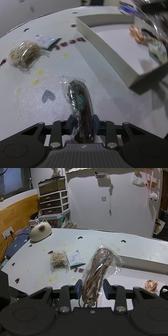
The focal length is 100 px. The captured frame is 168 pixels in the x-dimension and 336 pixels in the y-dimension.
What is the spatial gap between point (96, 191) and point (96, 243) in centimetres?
82.1

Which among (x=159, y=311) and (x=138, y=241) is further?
(x=138, y=241)

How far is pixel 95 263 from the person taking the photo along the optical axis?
0.159 m

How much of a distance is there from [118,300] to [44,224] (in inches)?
26.39

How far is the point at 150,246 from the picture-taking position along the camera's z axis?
0.449 metres

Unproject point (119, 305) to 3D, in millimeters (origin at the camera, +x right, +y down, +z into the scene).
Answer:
(25, 39, 59)

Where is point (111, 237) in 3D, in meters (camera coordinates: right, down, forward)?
(0.161, -0.084, 0.545)

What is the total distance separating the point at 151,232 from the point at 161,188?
60.6cm

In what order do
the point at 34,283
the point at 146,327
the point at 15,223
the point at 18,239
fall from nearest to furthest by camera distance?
the point at 146,327 < the point at 34,283 < the point at 18,239 < the point at 15,223

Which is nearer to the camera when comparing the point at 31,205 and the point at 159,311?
the point at 159,311

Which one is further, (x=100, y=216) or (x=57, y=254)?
(x=100, y=216)

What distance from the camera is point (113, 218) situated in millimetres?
1115

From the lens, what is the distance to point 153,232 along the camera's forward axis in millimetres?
1029

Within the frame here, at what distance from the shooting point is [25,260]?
48.5cm

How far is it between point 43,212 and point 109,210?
2.830ft

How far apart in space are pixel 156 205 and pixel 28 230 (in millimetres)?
1503

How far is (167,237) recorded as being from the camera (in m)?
0.964

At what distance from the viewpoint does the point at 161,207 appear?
2.027 m

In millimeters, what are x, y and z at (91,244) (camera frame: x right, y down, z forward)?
(42, -38, 514)

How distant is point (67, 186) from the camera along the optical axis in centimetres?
104.3

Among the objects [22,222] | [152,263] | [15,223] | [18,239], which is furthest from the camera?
[22,222]

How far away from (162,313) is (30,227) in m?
0.710

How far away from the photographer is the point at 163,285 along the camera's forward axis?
258 mm
